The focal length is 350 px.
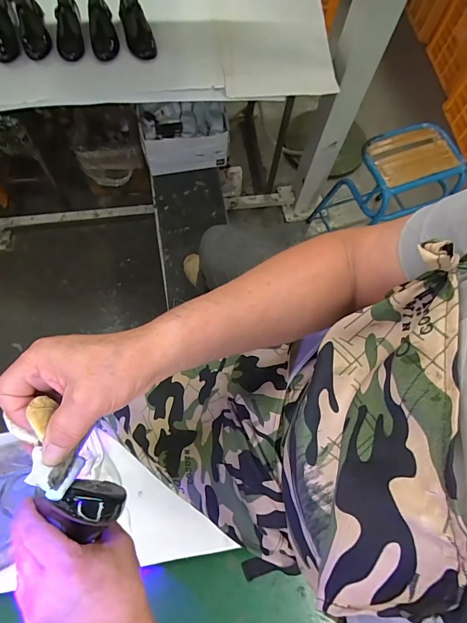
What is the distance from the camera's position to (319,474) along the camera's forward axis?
0.938ft

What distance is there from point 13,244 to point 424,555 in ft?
5.817

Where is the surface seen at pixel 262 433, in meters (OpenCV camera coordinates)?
(0.034, 0.148, 0.421)

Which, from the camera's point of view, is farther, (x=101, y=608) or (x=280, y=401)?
(x=280, y=401)

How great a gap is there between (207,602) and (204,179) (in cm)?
122.9

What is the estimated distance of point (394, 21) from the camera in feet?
3.174

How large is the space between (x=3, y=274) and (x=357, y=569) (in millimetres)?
1717

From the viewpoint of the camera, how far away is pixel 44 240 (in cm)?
153.5

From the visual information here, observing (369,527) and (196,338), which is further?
(196,338)

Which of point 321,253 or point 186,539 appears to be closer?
point 321,253

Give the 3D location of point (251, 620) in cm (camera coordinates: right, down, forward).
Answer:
(3.0, 52.1, 56.5)

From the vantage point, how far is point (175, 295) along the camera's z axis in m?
1.189

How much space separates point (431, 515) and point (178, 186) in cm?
130.1

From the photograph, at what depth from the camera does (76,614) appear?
260 millimetres

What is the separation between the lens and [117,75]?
3.223 feet

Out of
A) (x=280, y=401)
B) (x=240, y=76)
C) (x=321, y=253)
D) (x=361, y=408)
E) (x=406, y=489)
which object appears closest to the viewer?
(x=406, y=489)

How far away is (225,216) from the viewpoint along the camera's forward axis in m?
1.299

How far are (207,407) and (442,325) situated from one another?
0.355m

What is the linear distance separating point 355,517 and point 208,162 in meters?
1.301

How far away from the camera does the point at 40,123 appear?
1482 millimetres

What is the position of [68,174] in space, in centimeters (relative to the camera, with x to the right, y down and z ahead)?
(-79.8, -65.5, 170.4)

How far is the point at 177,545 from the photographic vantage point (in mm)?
555

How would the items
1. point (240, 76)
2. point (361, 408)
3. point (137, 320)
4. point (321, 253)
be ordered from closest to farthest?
point (361, 408) → point (321, 253) → point (240, 76) → point (137, 320)
